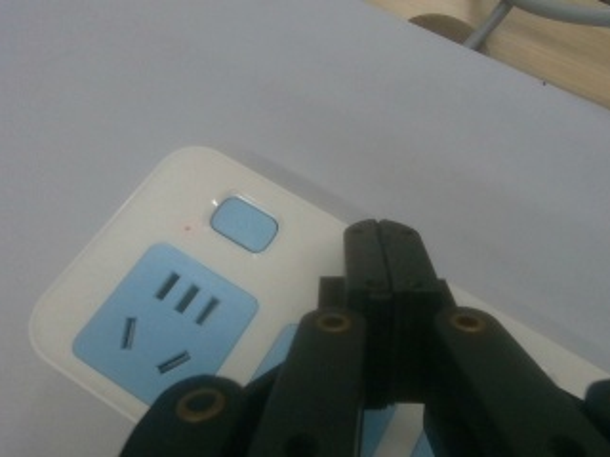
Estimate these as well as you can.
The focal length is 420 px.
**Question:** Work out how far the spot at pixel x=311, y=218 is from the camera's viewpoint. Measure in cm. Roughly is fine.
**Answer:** 12 centimeters

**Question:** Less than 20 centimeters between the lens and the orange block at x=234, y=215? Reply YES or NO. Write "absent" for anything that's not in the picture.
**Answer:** absent

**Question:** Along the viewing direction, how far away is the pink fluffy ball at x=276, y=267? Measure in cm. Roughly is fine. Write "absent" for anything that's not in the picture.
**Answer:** absent

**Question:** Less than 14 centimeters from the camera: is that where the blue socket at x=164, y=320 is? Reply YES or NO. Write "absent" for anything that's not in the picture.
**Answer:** YES

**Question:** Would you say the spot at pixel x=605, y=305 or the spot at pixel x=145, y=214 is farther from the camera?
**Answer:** The spot at pixel x=605, y=305

